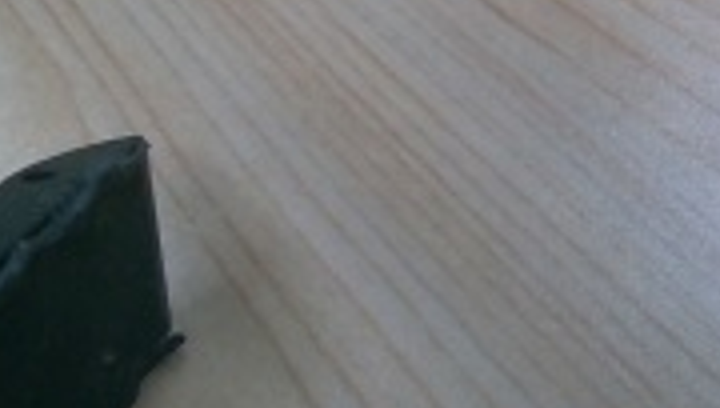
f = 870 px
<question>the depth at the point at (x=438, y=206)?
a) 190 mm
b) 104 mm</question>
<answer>b</answer>
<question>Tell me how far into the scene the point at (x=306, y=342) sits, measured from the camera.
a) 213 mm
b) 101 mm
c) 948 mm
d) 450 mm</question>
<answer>b</answer>
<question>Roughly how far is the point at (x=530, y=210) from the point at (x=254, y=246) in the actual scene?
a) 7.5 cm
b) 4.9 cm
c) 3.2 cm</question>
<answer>c</answer>
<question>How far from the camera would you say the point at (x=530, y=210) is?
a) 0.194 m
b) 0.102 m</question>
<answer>b</answer>
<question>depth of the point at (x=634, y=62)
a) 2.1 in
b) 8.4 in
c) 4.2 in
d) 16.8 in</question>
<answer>c</answer>
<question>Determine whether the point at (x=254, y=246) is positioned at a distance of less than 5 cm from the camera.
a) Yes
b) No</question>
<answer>b</answer>
